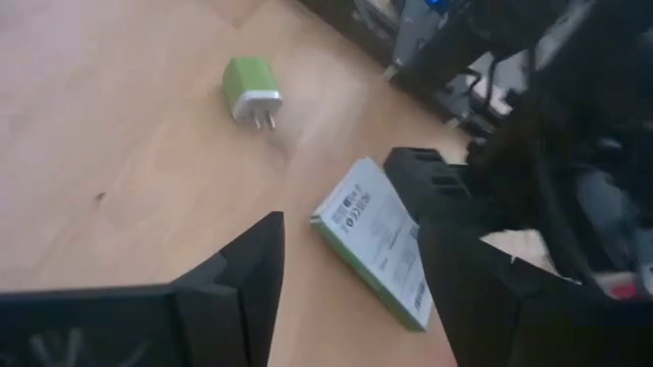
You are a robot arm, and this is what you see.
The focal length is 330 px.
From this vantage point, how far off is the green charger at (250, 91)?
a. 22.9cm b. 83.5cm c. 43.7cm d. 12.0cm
a
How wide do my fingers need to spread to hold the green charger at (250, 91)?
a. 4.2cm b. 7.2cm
a
